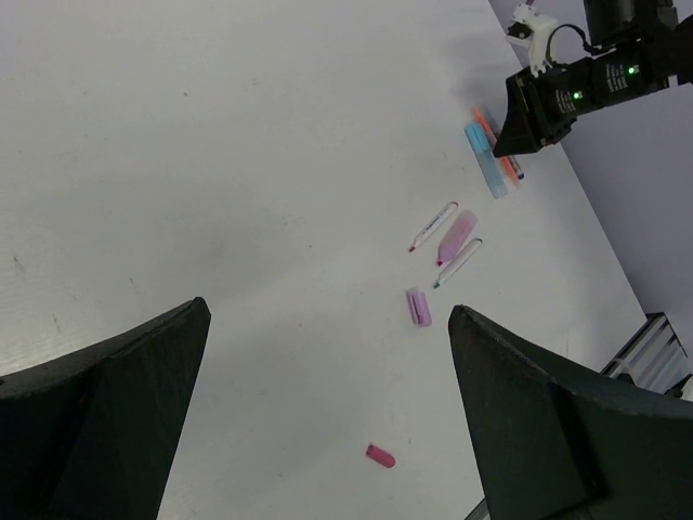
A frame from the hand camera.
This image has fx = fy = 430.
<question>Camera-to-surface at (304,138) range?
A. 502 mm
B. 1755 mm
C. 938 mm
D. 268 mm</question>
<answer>A.</answer>
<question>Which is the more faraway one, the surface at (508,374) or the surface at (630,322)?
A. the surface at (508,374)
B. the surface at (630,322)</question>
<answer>B.</answer>
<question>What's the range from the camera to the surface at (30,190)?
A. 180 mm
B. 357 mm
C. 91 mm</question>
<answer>B.</answer>
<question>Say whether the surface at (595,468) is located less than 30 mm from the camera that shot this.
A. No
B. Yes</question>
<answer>A.</answer>
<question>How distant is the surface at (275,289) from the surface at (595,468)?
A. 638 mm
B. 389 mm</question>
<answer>B.</answer>
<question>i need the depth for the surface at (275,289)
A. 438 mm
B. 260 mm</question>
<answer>A.</answer>
